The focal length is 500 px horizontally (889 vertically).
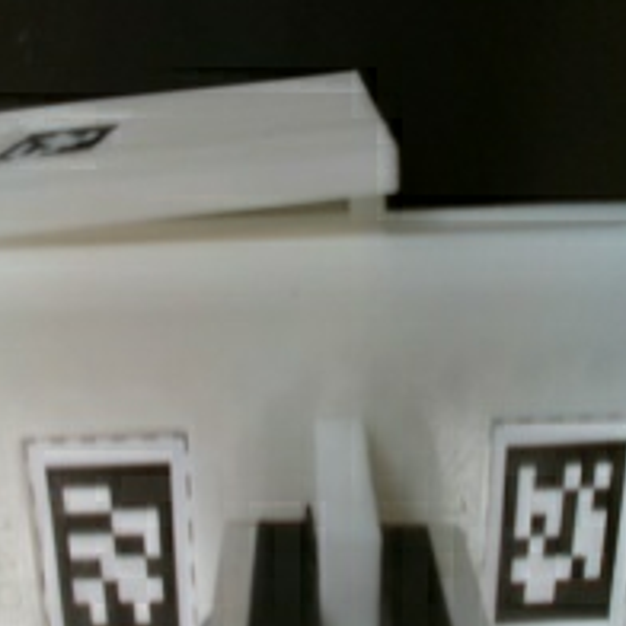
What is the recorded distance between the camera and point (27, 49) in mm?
122

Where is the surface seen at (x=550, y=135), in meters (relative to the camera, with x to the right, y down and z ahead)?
(0.060, -0.025, 0.128)

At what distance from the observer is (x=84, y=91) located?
125 millimetres

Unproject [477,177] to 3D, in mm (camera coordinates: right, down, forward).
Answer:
(42, -20, 130)

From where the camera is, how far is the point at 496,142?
0.128 metres

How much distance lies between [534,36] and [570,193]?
0.082ft

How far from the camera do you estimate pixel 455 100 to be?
12.6 cm

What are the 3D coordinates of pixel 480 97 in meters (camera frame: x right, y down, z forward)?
(0.042, -0.030, 0.126)

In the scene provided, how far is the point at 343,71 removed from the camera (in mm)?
124

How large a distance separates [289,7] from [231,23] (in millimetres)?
14

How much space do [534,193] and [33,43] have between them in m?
0.127

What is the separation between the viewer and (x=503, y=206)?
0.132 m

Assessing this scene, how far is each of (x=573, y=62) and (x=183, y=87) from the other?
9.6 cm

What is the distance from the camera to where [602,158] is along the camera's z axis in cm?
12.9

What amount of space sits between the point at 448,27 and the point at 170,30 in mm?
68

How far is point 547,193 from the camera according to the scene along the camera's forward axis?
0.131m

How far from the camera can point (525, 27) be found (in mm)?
123
